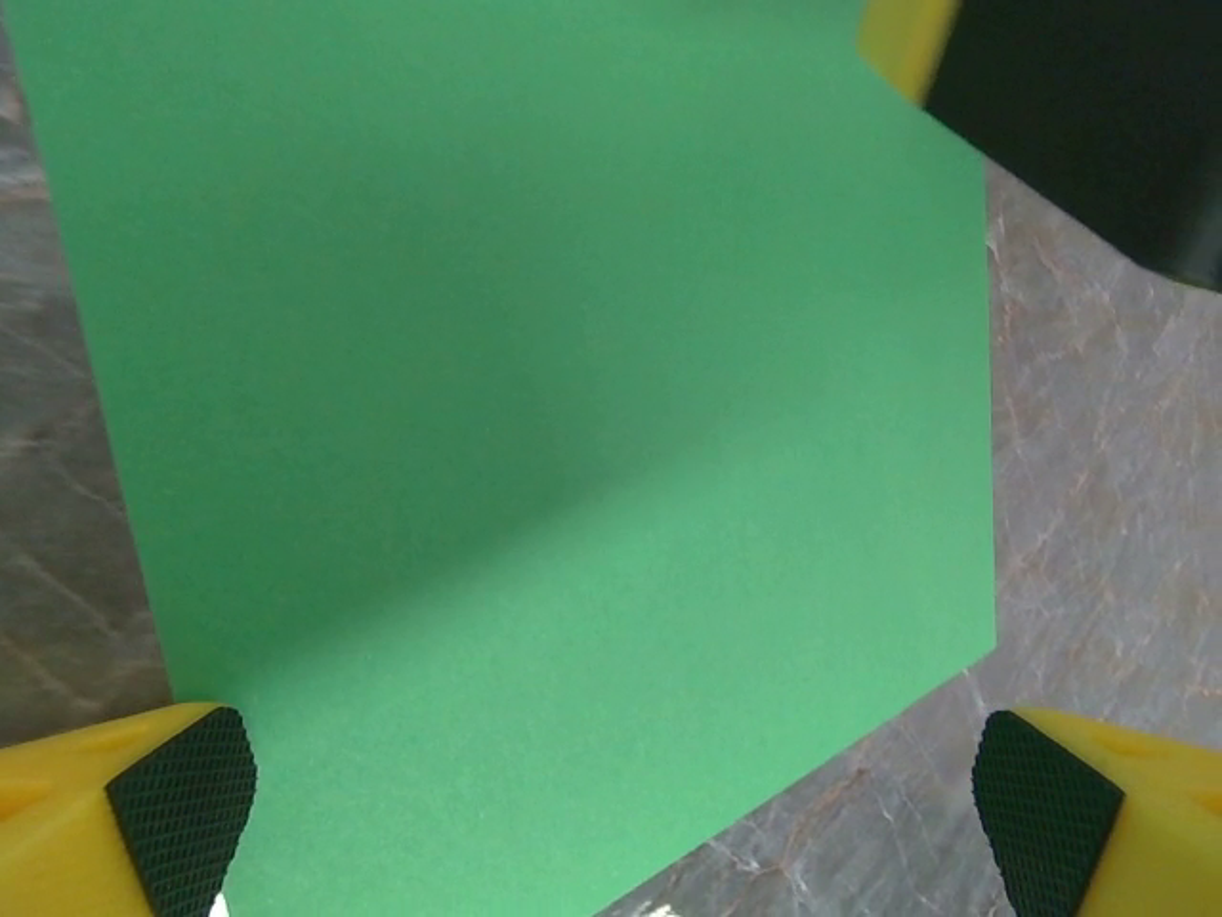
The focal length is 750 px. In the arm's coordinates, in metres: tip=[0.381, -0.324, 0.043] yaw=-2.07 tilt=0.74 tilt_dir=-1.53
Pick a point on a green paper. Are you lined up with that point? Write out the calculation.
Green paper: pixel (537, 335)
Going straight down, the gripper lands at: (503, 675)
Offset right in the picture ≈ 0.008 m
Offset up in the picture ≈ 0.052 m
Picture right, in the arm's axes = (cos(yaw), sin(yaw)) = (cos(-2.07), sin(-2.07)) = (-0.479, -0.878)
Picture up, in the arm's axes = (-sin(yaw), cos(yaw)) = (0.878, -0.479)
Move = offset right * picture right + offset up * picture up = 0.008 * (-0.479, -0.878) + 0.052 * (0.878, -0.479) = (0.042, -0.032) m
Goal = tip + move = (0.381, -0.324) + (0.042, -0.032) = (0.423, -0.356) m
Length of the move = sqrt(0.042^2 + (-0.032)^2) = 0.053 m
Lined up (within 0.02 m)? 0.053 >= 0.02, so no
